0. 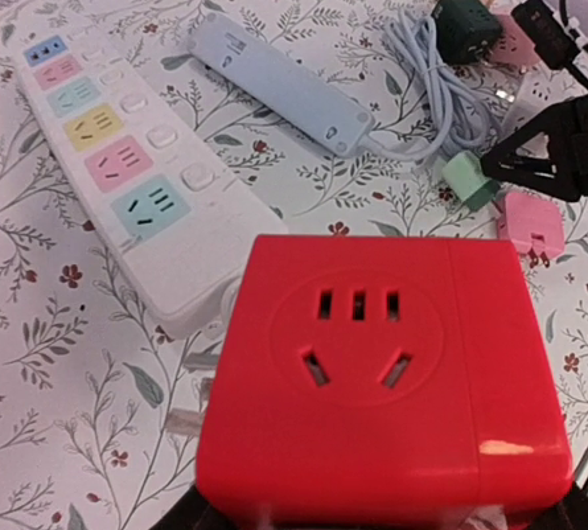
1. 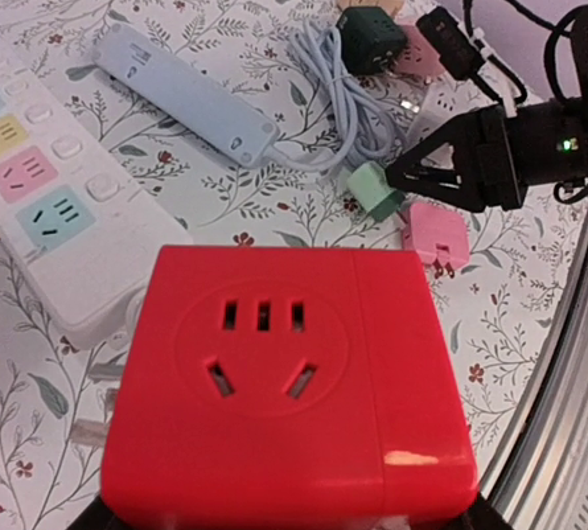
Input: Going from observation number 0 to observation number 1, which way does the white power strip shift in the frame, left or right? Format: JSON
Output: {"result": "left"}
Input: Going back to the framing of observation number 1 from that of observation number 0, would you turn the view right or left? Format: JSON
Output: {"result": "right"}
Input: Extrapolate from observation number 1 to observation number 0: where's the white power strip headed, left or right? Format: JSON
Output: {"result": "right"}
